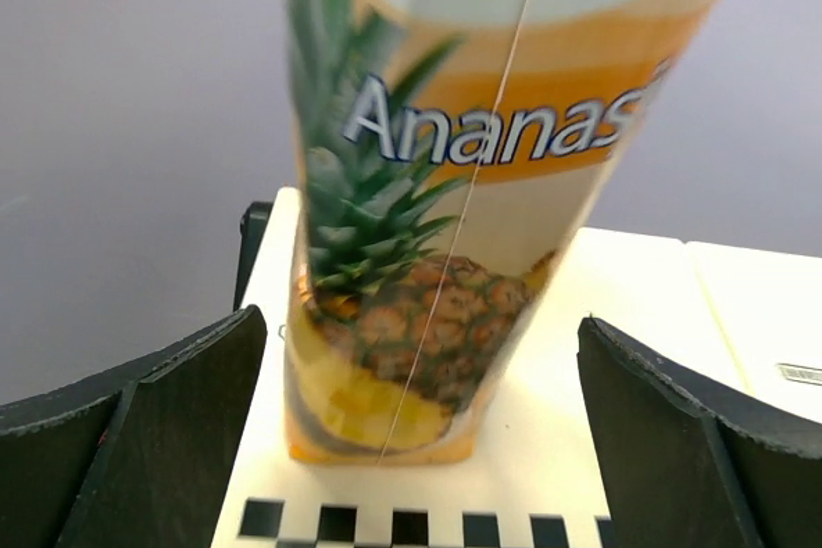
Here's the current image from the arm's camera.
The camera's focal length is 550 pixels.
How far sideways must you move the gripper to be aligned with the pineapple carton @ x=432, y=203? No need to be exact. Tell me briefly.
=> 4 mm to the right, more or less.
How far is the checkered strip from the end effector fingertips? No need to be exact. Tell me briefly.
=> Distance is 80 mm.
